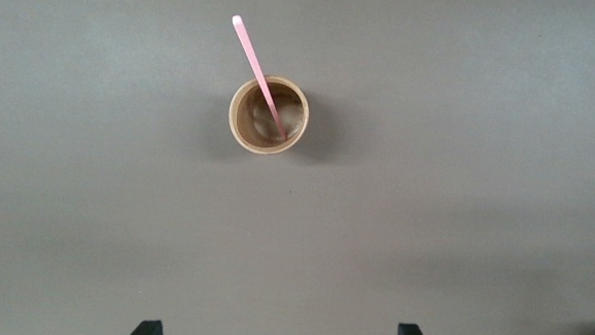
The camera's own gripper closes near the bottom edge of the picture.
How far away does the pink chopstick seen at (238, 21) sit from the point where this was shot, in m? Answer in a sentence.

The depth at the pink chopstick seen at (238, 21) is 0.314 m.

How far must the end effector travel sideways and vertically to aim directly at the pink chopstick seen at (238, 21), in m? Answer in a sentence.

To aim the arm at the pink chopstick seen at (238, 21), jog it 0.045 m to the left and 0.172 m up.

